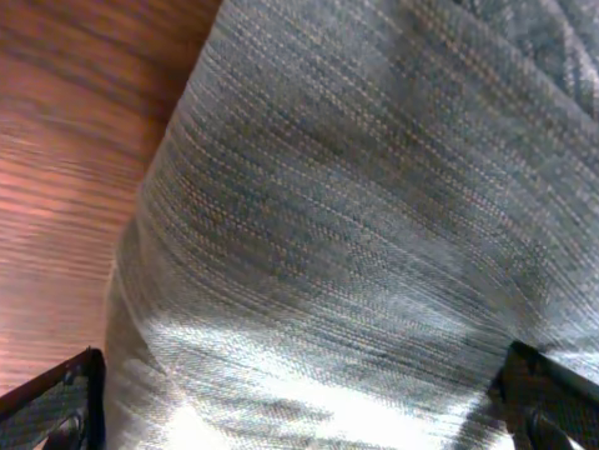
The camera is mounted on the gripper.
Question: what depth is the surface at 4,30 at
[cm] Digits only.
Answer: 8.4

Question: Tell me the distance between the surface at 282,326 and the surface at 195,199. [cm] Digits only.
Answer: 3.2

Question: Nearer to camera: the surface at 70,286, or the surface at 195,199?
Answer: surface at 195,199

